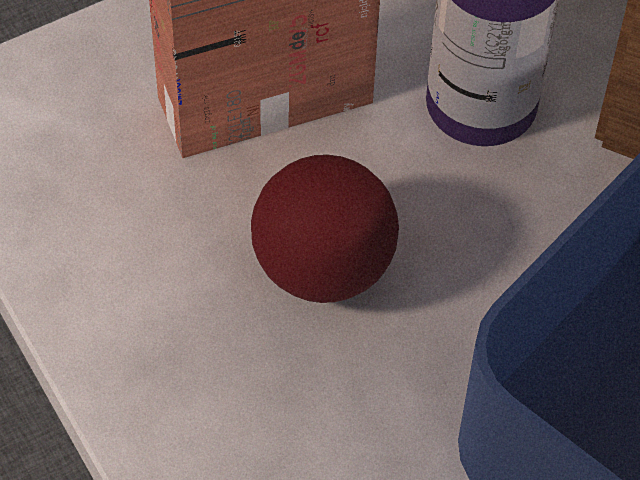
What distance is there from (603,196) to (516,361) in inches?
3.56

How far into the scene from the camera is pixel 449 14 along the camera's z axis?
2.817 ft

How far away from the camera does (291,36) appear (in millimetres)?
868

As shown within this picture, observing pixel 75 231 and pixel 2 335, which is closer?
pixel 75 231

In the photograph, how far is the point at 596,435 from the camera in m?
0.840

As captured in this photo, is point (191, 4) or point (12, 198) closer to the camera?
point (191, 4)

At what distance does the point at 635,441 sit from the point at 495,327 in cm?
10.2

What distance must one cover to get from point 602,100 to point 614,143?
0.103 ft

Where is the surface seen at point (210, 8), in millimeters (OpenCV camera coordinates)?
(-48, -101, 830)

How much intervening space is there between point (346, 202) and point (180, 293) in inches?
3.91

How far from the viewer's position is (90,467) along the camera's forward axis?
850 millimetres

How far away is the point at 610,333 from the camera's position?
34.15 inches

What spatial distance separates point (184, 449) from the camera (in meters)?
0.836

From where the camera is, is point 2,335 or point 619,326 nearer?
point 619,326

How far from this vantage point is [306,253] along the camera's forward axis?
2.717 ft

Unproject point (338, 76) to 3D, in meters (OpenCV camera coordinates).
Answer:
(0.009, -0.078, 0.907)

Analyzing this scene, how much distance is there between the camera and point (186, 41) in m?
0.843
